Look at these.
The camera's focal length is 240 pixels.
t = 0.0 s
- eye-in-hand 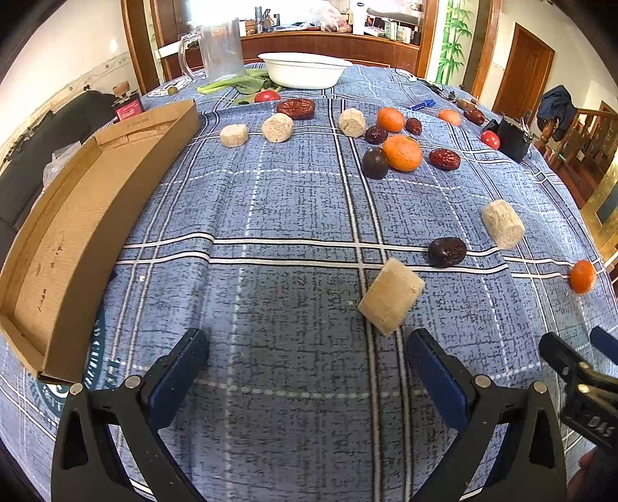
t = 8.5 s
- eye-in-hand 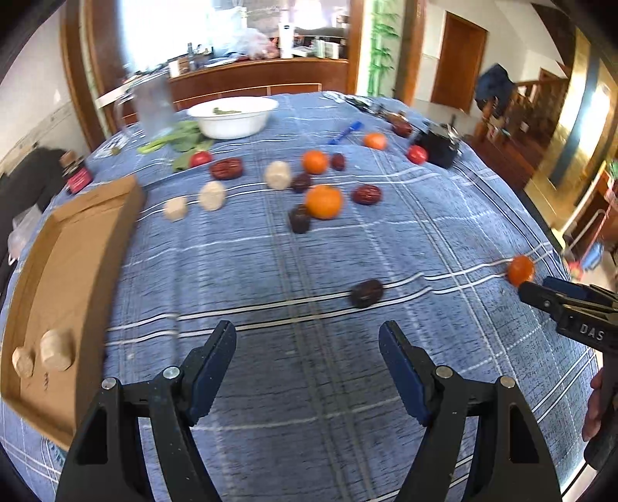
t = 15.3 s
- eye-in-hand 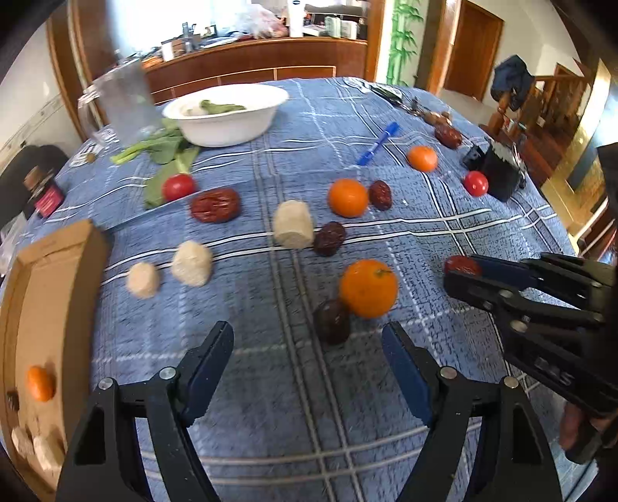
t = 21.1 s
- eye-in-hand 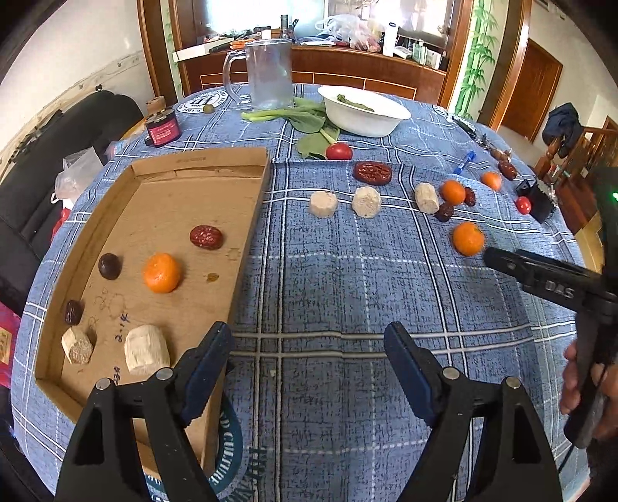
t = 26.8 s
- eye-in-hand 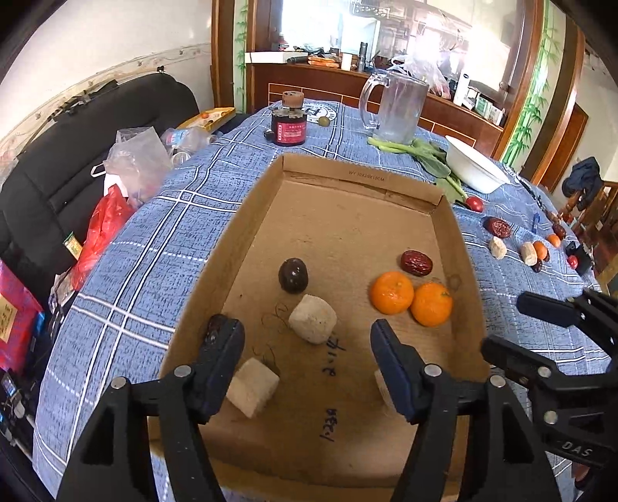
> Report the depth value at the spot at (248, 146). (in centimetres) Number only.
32.3
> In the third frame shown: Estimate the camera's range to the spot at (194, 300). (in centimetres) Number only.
14.9
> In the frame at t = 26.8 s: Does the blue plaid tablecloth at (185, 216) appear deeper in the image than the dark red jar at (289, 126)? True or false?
false
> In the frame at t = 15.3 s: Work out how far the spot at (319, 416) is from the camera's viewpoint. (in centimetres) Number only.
11.3
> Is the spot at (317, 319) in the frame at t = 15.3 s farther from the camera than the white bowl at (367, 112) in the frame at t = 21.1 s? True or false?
false
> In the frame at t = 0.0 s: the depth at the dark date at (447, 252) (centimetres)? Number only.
12.2
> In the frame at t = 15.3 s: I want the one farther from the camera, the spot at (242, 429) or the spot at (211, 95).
spot at (211, 95)
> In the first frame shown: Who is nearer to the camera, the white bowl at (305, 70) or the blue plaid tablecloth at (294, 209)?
blue plaid tablecloth
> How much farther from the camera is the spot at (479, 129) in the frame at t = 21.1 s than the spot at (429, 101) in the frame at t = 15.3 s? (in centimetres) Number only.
5.7
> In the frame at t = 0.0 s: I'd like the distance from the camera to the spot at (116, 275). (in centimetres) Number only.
13.0
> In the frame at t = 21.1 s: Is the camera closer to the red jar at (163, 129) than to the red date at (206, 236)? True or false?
false
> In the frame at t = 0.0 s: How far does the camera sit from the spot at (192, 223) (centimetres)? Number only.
15.0
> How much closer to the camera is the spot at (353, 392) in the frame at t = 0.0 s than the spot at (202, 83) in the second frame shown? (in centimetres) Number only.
57.9
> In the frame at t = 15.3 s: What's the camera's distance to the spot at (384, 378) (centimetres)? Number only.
12.5
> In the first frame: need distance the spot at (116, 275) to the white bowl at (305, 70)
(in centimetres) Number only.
33.8
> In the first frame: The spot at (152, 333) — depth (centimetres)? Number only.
10.9
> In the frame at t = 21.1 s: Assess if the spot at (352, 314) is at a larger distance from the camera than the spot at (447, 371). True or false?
true
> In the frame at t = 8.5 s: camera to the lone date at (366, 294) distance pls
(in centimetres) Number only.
16.6
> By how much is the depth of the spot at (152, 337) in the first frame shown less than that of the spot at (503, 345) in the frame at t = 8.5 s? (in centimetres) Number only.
3.8
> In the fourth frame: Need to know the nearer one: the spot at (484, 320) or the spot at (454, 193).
spot at (484, 320)
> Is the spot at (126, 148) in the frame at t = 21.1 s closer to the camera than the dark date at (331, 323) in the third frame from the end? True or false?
false
